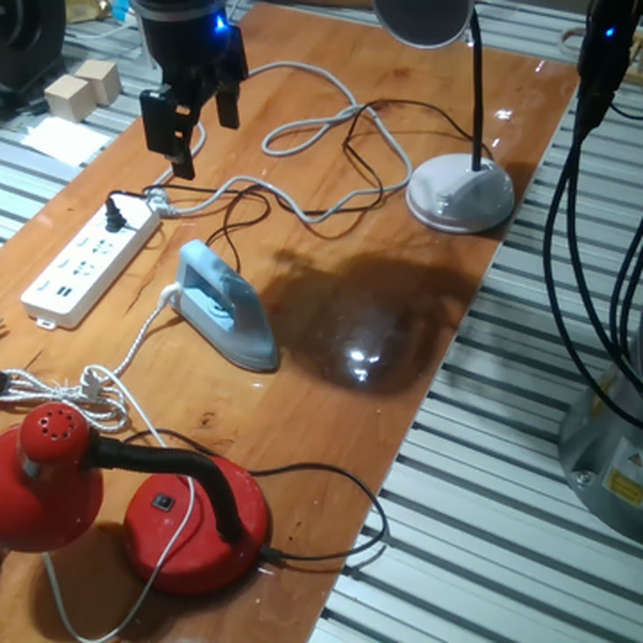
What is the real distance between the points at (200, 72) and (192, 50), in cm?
4.6
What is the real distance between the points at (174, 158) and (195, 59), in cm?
10.3
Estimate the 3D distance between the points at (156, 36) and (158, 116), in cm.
6.8
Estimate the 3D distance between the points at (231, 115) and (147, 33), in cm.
14.8
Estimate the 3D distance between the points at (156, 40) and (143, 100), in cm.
5.3
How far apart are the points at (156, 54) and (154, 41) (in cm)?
1.2
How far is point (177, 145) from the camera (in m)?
0.77
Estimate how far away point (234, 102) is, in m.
0.84
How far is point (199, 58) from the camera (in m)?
0.72
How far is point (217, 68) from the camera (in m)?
0.77
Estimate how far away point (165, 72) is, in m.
0.74
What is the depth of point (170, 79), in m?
0.74
